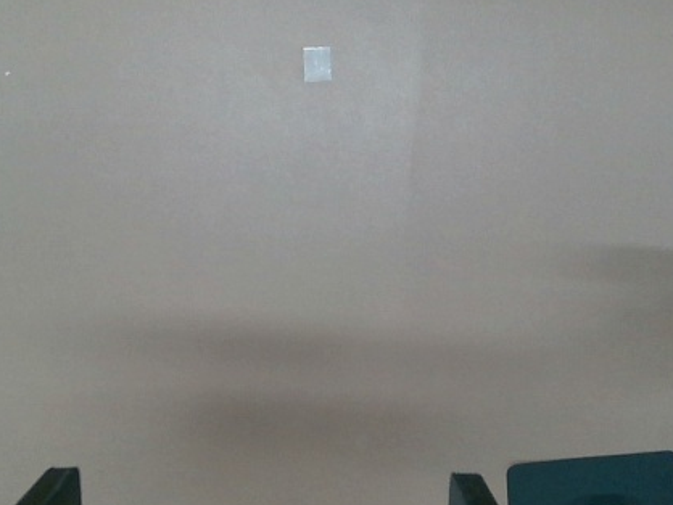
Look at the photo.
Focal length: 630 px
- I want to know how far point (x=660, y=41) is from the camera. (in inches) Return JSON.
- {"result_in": 21.9}
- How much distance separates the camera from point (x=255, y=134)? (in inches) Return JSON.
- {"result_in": 21.9}
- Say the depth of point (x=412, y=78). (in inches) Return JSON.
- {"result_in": 21.8}
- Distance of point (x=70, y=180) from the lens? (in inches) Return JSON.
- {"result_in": 21.9}
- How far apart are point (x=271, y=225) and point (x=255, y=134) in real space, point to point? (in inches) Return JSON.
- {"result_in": 3.3}
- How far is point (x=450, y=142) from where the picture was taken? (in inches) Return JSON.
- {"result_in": 22.1}
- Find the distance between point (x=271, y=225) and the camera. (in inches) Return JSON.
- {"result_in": 22.2}
